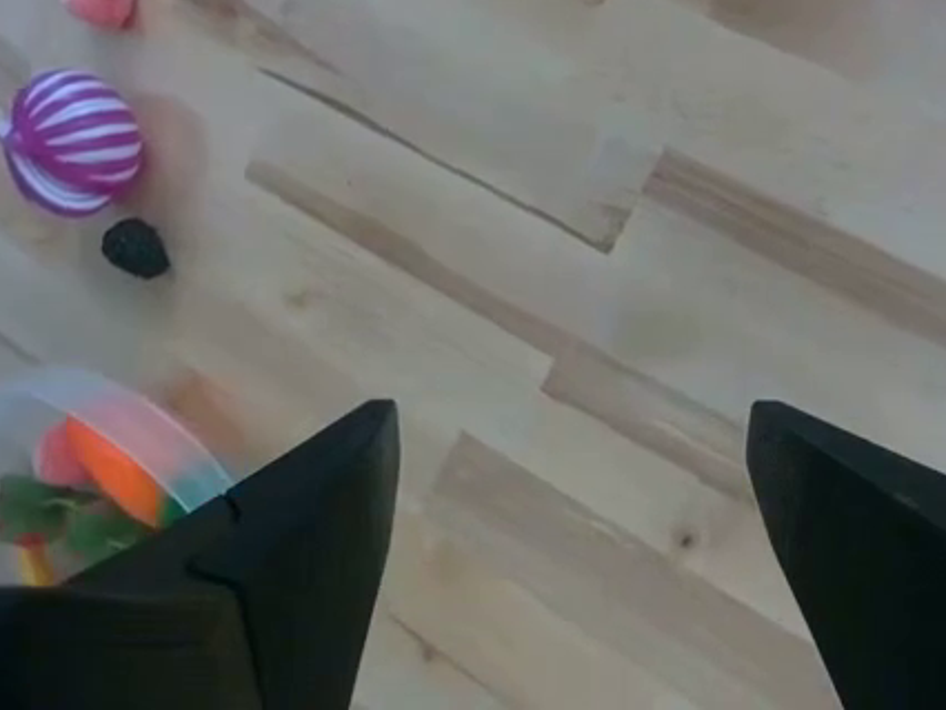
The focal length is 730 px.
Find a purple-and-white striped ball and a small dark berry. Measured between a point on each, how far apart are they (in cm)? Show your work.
Purple-and-white striped ball: at (72, 136), depth ≈ 27.8 cm
Small dark berry: at (132, 247), depth ≈ 30.5 cm
Gap in the image plane ≈ 4.2 cm
Depth gap = 30.5 − 27.8 = 2.7 cm
Total distance = √(gap in the image plane² + depth gap²) = √(4.2² + 2.7²) = 5.0 cm
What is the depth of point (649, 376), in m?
0.263
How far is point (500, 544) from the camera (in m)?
0.285
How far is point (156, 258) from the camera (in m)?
0.308
